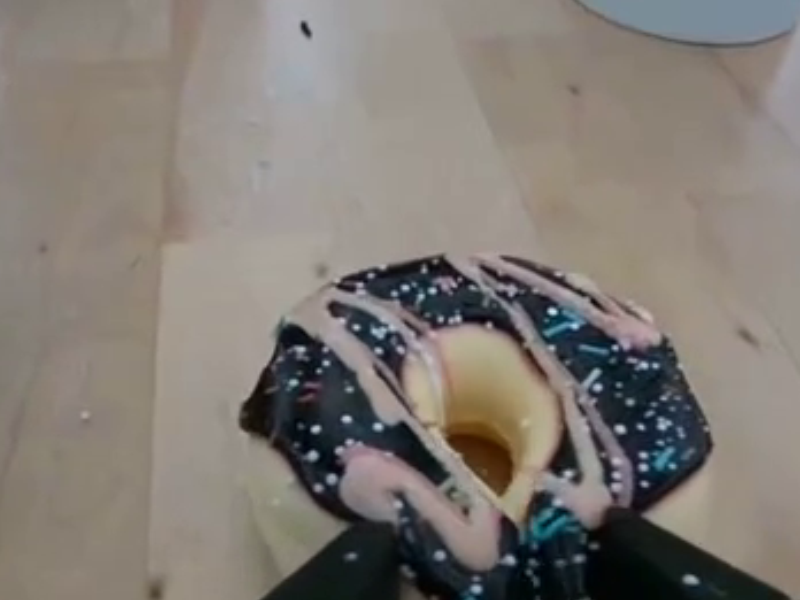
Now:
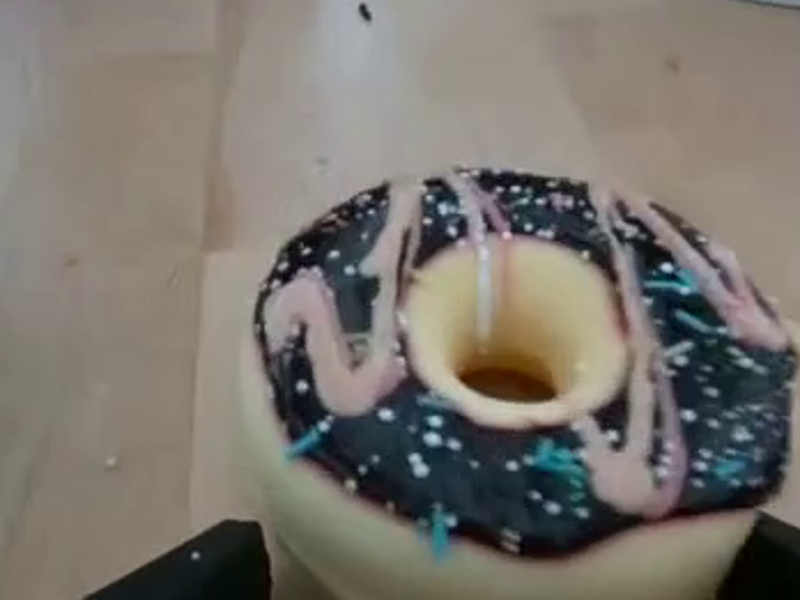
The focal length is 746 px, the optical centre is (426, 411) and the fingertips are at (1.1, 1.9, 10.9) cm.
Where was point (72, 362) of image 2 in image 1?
[45, 337]
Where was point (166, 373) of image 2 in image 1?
[130, 348]
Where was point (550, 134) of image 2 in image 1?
[465, 149]
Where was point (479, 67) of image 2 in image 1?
[408, 86]
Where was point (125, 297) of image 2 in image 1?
[92, 282]
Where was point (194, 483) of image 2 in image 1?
[155, 444]
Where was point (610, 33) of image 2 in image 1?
[524, 60]
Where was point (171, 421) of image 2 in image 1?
[134, 390]
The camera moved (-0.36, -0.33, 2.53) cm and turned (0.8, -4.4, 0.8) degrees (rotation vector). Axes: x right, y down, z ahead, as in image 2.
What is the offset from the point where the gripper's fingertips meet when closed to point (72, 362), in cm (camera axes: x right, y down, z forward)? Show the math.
Same point in image 1: (45, 337)
Lens distortion: small
Without the rotation = (45, 337) rotated by (-0.8, 4.4, -0.8) degrees = (114, 355)
Shift in x = 114 − 72 = 42 px
Pixels from centre = 114 − 426 = -312 px
Depth = (focal length × move right − pixels from centre × move ahead) ÷ shift = (746 × (-0.36) − (-312) × 2.53) ÷ 42 = (-268.56 − (-789.36)) ÷ 42 = 520.8 ÷ 42 = 12.4 cm
Right of the camera = (x − centre x) × depth ÷ focal length = (72 − 426) × 12.4 ÷ 746 = -5.9 cm
Down from the camera = (y − centre y) × depth ÷ focal length = (362 − 411) × 12.4 ÷ 746 = -0.8 cm
From the fingertips = (right, down, depth) − fingertips = (-5.9, -0.8, 12.4) − (1.1, 1.9, 10.9) = (-7.0, -2.7, 1.5) cm
Is that point where the fingertips would close? no
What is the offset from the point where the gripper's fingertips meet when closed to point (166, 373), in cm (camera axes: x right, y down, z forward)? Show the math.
Same point in image 1: (130, 348)
Lens distortion: small
Without the rotation = (130, 348) rotated by (-0.8, 4.4, -0.8) degrees = (194, 364)
Shift in x = 194 − 166 = 28 px
Pixels from centre = 194 − 426 = -232 px
Depth = (focal length × move right − pixels from centre × move ahead) ÷ shift = (746 × (-0.36) − (-232) × 2.53) ÷ 28 = (-268.56 − (-586.96)) ÷ 28 = 318.4 ÷ 28 = 11.4 cm
Right of the camera = (x − centre x) × depth ÷ focal length = (166 − 426) × 11.4 ÷ 746 = -4.0 cm
Down from the camera = (y − centre y) × depth ÷ focal length = (373 − 411) × 11.4 ÷ 746 = -0.6 cm
From the fingertips = (right, down, depth) − fingertips = (-4.0, -0.6, 11.4) − (1.1, 1.9, 10.9) = (-5.1, -2.5, 0.5) cm
Is that point where the fingertips would close? no
